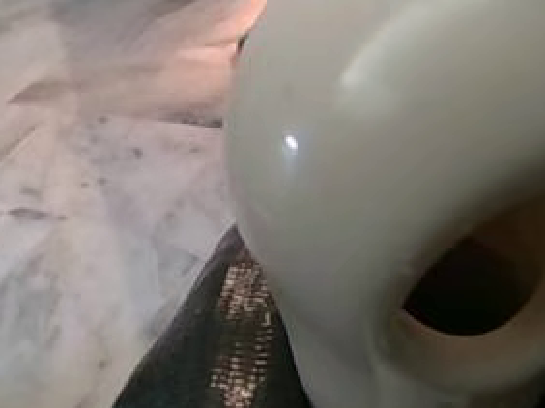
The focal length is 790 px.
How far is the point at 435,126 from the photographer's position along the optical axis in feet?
0.202

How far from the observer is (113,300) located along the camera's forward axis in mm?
1255

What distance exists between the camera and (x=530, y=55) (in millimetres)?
60

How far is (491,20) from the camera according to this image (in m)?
0.059

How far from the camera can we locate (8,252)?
4.625 ft

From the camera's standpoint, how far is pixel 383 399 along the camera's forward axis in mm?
59

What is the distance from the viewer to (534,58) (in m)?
0.060

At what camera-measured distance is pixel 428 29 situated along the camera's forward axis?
60 mm
